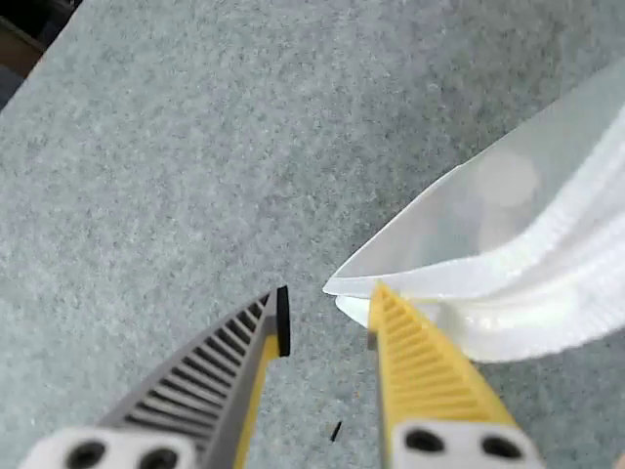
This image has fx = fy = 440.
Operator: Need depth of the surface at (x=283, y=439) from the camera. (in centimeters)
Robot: Maybe 29.3 centimeters.
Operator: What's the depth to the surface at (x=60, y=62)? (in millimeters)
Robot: About 425 millimeters from the camera.
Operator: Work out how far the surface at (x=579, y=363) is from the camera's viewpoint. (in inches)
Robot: The depth is 10.1 inches.
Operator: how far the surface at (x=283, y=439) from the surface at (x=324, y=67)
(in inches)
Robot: roughly 10.6 inches
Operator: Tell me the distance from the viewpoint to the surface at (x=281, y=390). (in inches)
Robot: It's 11.8 inches away.
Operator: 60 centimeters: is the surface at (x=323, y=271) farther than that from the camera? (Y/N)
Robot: N
